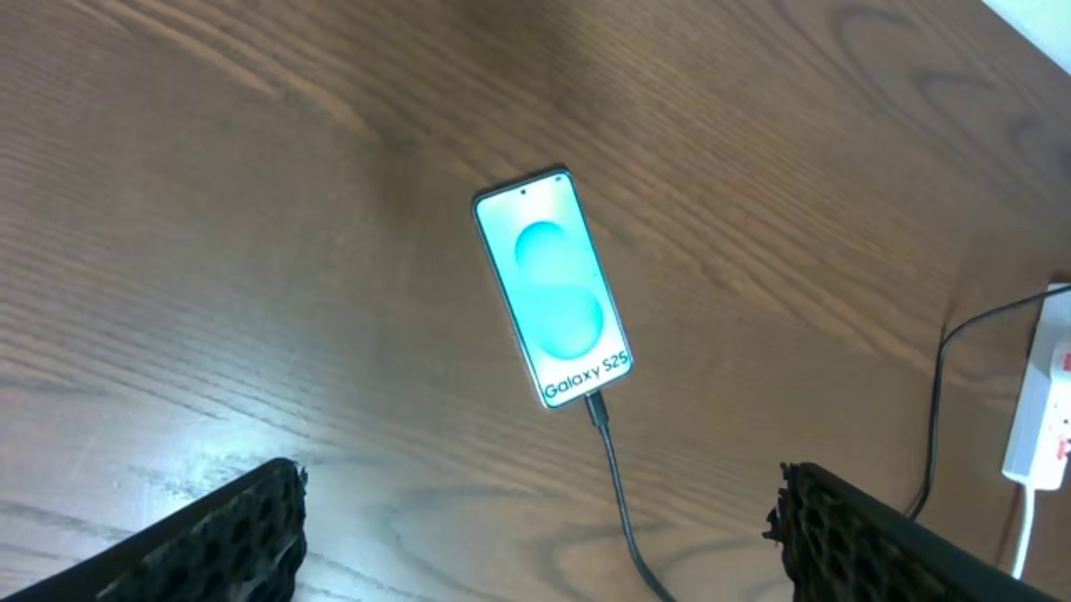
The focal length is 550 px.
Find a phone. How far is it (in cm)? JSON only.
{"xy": [529, 214], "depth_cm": 34.8}
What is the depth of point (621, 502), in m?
0.39
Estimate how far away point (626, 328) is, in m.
0.39
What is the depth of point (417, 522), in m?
0.34
